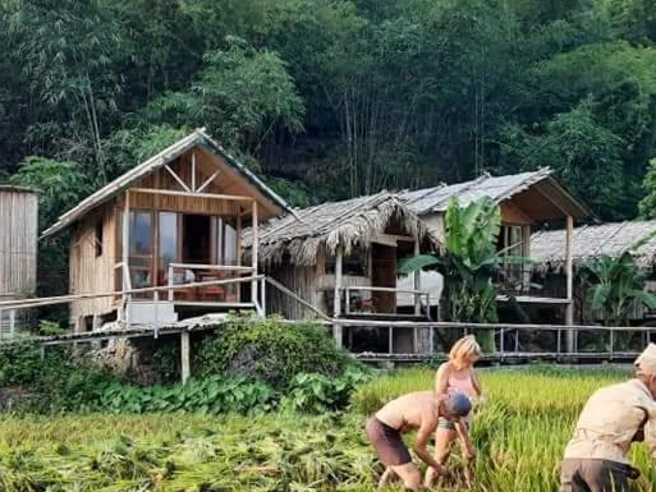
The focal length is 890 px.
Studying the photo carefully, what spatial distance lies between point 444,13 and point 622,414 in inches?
945

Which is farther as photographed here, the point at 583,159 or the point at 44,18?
the point at 583,159

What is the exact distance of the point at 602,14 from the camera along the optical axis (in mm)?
32162

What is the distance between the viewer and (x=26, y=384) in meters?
13.7

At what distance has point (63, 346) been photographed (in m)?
14.8

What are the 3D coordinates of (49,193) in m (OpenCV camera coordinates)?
(-6.56, -1.22, 20.87)

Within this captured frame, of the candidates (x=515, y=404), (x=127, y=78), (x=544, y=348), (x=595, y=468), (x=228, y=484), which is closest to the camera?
(x=595, y=468)

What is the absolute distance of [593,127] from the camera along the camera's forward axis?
27.8 m

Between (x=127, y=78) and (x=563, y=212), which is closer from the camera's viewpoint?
(x=563, y=212)

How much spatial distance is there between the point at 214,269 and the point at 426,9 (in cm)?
1495

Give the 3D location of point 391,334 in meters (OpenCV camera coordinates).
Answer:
(1.22, 1.69, 16.91)

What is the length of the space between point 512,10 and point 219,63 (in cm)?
1044

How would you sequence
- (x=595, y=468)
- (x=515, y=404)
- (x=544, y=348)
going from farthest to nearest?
(x=544, y=348) → (x=515, y=404) → (x=595, y=468)

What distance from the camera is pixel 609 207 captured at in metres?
27.9

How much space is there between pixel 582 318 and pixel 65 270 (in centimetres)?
1266

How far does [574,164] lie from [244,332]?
687 inches

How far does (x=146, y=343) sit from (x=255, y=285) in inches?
101

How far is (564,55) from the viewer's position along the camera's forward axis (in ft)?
96.0

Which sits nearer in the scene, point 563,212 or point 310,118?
point 563,212

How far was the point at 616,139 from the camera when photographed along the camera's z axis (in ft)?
92.0

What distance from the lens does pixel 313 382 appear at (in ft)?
39.6

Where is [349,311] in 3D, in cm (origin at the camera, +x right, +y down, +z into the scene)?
(43, 130, 1759)

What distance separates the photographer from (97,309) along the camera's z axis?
1733 centimetres
